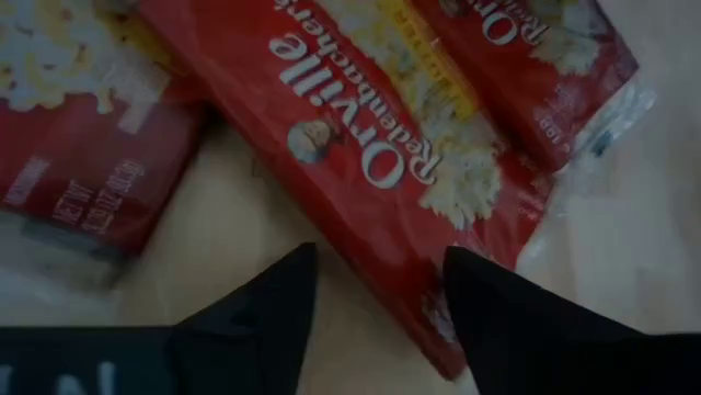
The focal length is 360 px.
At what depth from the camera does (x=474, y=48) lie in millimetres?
129

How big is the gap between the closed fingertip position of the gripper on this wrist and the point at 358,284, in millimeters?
14

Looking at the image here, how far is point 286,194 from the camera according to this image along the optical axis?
4.49 inches

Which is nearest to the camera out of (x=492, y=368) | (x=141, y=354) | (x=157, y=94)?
(x=141, y=354)

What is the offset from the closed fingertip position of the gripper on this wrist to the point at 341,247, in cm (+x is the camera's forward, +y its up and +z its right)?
(-0.9, 0.6, -1.3)

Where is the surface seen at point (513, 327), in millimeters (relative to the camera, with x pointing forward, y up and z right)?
(69, -25, 31)

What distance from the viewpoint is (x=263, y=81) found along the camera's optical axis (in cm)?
9.8

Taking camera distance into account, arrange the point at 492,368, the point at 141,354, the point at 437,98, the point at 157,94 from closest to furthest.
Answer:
the point at 141,354 → the point at 492,368 → the point at 157,94 → the point at 437,98

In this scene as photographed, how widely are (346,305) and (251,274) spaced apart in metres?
0.032

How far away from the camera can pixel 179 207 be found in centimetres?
10.0

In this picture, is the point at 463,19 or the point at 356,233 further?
the point at 463,19

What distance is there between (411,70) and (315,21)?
1.38 inches

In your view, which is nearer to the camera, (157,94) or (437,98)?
(157,94)

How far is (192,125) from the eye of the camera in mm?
101

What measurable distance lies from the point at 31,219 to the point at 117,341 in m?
0.071

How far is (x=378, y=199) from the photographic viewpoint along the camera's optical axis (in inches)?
4.12

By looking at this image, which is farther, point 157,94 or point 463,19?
point 463,19

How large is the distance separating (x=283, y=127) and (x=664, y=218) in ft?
0.726

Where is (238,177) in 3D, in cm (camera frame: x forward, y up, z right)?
(10.9, 0.7, -3.5)

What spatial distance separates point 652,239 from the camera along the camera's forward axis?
0.189 m

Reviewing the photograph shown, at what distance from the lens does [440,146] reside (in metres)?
0.118

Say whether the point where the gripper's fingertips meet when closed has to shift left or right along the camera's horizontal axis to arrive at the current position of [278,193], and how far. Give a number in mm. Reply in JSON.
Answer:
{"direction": "left", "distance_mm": 34}

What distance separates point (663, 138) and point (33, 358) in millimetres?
289

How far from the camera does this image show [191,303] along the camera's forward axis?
0.318ft

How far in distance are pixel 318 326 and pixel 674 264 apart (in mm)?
204

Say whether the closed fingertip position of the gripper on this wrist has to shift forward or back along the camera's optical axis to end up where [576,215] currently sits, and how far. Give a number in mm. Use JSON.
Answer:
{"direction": "forward", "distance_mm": 59}

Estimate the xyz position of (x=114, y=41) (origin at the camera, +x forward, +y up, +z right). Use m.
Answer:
(0.094, 0.043, -0.064)
